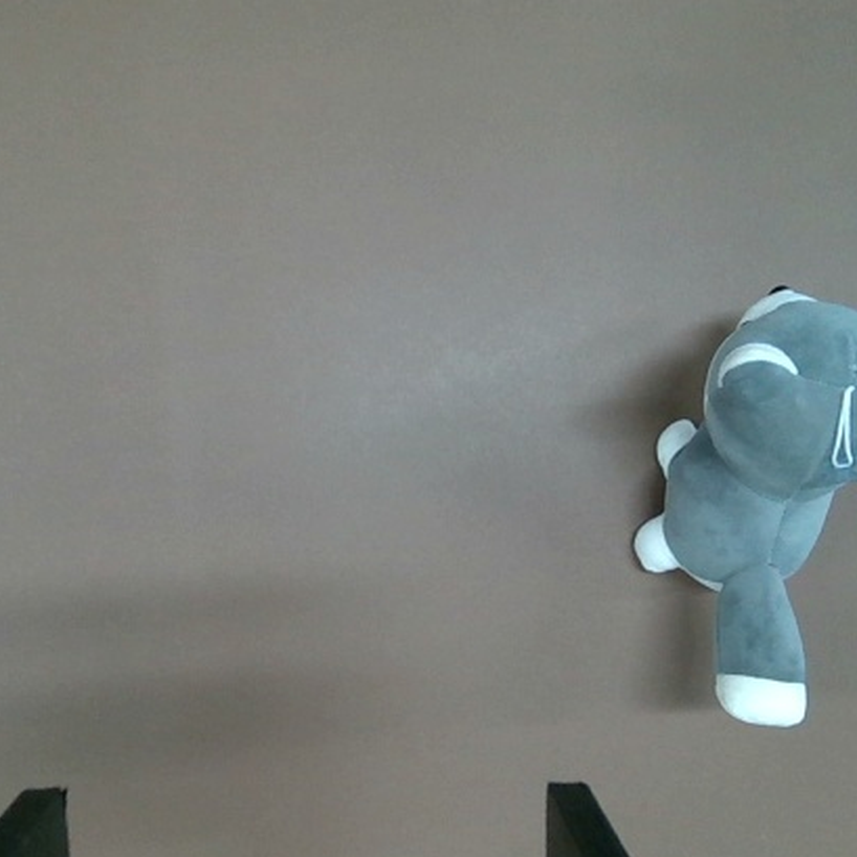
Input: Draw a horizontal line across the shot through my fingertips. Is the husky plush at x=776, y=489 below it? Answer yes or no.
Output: No.
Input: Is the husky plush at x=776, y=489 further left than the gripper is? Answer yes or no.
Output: no
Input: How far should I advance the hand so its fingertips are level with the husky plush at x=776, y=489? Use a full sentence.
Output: Counting only the direction the gripper points, the husky plush at x=776, y=489 is ahead of the jaw tips by 13.0 in.
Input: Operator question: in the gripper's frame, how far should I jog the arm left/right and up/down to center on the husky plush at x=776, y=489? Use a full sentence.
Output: To line the gripper up with the husky plush at x=776, y=489 in its own frame, it should move 10.5 in to the right and 1.2 in up.
